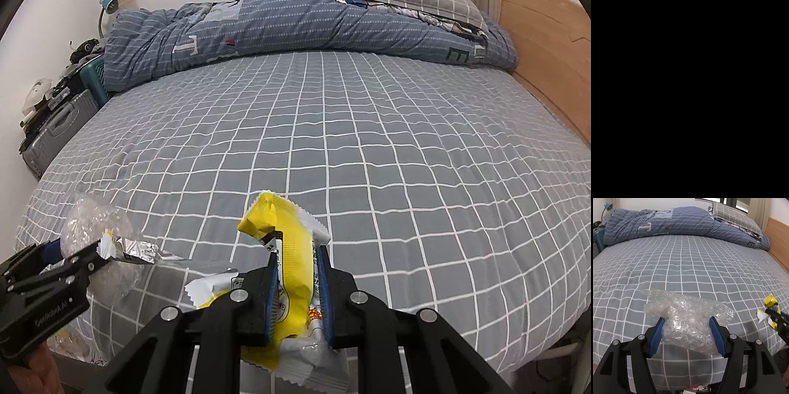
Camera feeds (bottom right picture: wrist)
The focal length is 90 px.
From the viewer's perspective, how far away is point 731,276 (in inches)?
13.44

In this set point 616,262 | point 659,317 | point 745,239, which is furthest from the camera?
point 745,239

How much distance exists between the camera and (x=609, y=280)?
266 millimetres

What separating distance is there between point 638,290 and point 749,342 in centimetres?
28.7

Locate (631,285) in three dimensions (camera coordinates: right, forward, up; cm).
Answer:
(-19.6, 25.9, 3.4)

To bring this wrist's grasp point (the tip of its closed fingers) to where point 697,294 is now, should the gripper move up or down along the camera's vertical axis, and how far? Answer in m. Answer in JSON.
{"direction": "up", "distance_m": 0.042}

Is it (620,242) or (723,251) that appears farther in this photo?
(620,242)

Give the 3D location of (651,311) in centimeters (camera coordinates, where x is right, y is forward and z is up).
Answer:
(-4.8, 10.6, -2.0)

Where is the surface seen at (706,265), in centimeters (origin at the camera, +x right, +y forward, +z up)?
(6.8, 37.8, 13.0)

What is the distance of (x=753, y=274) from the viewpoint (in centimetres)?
39.0

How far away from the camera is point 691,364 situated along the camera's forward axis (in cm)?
14.5

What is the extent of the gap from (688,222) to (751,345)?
2.826 feet

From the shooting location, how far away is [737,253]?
0.57 metres

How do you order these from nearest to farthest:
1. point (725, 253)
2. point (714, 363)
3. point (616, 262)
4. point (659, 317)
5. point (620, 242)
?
point (659, 317)
point (714, 363)
point (616, 262)
point (725, 253)
point (620, 242)

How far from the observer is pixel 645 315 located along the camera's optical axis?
0.655 feet

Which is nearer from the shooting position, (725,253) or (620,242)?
(725,253)

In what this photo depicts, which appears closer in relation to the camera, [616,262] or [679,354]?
[679,354]

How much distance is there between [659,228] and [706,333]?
859mm

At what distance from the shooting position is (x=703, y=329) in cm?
9.8

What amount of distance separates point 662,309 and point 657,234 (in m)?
0.85

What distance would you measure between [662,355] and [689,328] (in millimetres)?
111

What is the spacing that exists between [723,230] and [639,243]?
74.2 cm

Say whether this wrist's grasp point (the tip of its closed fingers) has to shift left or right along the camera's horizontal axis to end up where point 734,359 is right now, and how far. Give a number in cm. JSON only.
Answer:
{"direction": "right", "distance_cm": 3.7}

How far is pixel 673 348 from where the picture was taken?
160 millimetres

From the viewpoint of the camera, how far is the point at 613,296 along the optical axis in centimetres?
21.8

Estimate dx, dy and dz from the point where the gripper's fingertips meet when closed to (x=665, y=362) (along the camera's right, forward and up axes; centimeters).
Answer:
(-4.2, 1.2, -9.3)

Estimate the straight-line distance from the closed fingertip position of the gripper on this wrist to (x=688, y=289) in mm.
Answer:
157
